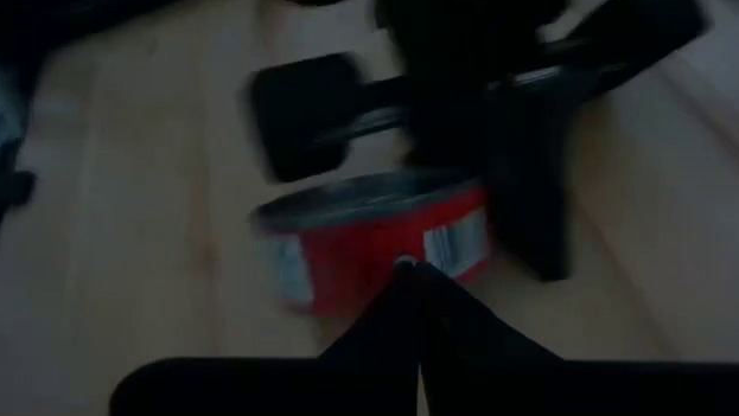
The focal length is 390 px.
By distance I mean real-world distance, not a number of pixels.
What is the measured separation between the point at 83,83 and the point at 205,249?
0.700 ft

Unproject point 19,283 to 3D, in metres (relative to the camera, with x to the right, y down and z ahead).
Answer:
(-0.202, 0.044, 0.224)

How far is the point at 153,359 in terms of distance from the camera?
0.183 meters

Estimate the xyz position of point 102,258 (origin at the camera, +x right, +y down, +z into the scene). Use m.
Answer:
(-0.152, 0.029, 0.220)

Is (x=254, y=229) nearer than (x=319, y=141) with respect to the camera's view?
No

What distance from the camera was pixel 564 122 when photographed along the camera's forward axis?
14.5cm

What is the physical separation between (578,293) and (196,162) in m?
0.222

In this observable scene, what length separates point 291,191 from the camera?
0.700ft

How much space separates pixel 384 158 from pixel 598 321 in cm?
12.7

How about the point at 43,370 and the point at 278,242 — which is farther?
the point at 43,370

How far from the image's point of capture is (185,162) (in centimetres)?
24.4

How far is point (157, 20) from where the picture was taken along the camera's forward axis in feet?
1.101

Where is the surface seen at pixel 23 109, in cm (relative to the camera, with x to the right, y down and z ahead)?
(-27.0, -7.7, 30.3)

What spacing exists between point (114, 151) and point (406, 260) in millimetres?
244

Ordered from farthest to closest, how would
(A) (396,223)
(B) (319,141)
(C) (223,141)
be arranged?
(C) (223,141) → (B) (319,141) → (A) (396,223)

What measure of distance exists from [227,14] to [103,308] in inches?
9.51

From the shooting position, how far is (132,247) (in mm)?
219

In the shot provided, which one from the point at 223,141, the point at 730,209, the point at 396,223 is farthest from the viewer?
the point at 223,141

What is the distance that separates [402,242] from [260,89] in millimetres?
67

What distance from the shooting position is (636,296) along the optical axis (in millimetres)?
153

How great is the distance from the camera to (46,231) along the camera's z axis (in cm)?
23.9

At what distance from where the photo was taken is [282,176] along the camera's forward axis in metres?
0.156

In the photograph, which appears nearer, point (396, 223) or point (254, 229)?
point (396, 223)
